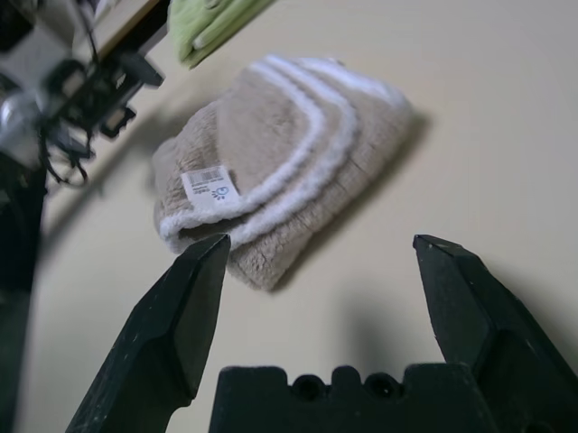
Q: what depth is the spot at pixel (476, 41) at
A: 20.5 centimeters
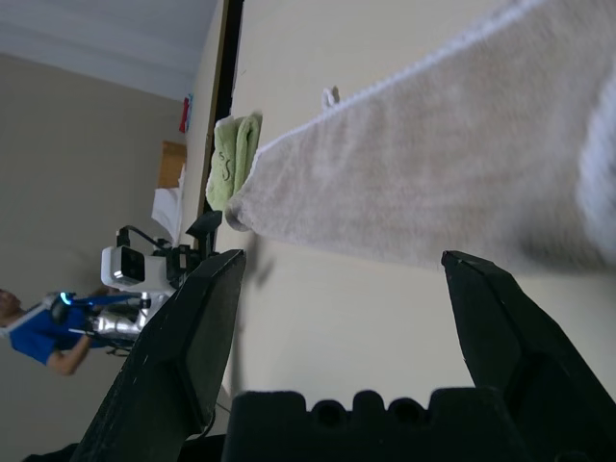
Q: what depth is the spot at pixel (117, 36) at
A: 203.3 centimeters
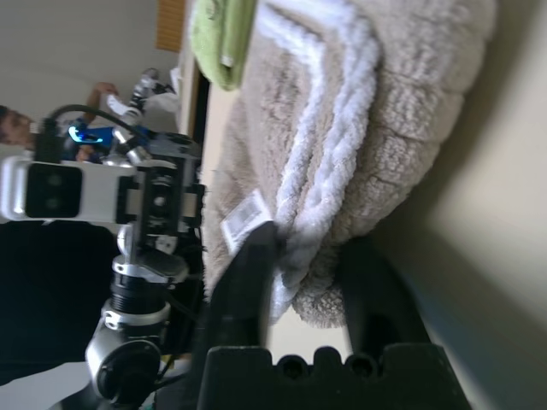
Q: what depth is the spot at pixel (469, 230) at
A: 9.2 centimeters
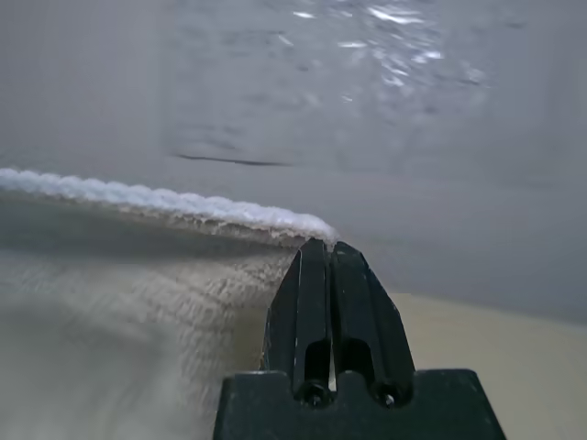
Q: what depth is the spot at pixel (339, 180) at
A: 133.3 centimeters
